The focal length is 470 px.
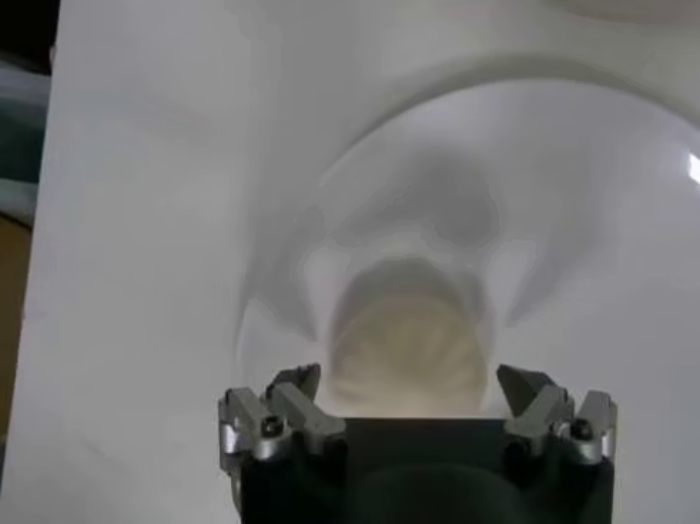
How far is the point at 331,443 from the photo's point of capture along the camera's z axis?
5.70 inches

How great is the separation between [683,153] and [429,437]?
198 mm

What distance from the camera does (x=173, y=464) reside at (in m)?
0.26

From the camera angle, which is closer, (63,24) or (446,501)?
(446,501)

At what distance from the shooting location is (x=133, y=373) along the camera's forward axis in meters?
0.26

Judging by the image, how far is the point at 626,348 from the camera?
250mm

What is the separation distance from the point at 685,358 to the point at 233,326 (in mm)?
253

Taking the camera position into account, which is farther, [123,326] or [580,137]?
[123,326]

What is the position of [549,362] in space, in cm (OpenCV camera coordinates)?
(11.1, 5.6, 25.1)

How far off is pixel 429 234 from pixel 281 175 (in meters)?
0.09

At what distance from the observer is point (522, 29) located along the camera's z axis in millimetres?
250

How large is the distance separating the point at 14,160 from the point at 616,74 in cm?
85.7

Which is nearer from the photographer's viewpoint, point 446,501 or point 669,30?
point 446,501

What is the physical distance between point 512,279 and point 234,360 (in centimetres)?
15.6

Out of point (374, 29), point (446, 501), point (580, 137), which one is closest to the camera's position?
point (446, 501)

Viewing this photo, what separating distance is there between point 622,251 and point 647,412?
94 mm

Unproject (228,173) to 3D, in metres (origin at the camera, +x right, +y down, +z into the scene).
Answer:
(-0.064, -0.047, 0.253)

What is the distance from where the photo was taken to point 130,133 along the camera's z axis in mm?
253

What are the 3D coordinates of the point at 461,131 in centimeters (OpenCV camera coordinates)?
(5.5, -6.5, 22.8)

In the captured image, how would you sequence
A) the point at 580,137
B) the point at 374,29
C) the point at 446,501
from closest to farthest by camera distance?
the point at 446,501 < the point at 580,137 < the point at 374,29

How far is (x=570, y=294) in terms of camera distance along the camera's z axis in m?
0.25

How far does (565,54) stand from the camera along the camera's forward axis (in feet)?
0.82

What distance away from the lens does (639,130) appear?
0.22 meters
